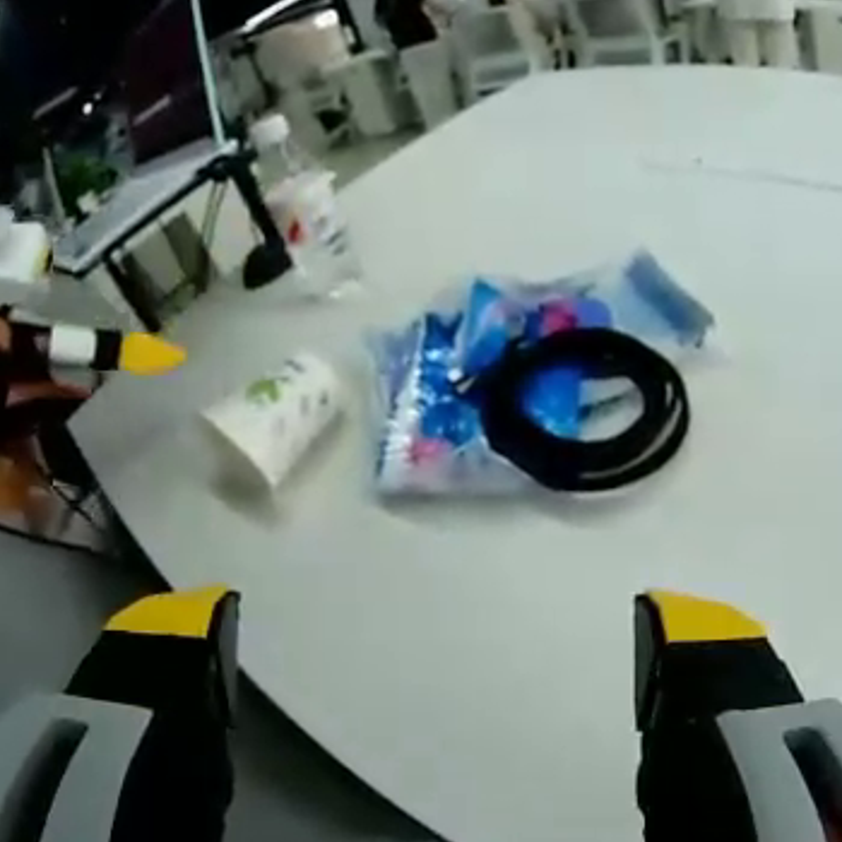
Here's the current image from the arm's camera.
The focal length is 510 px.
Input: Bucketing x into two bins where bin 0 is the right half, which does the paper cup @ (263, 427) fall in, column 0 or column 1?
Output: column 1
Input: Suppose the paper cup moved straight down the image without any sideways drift. Would it end up in the left half of the frame?
Output: yes
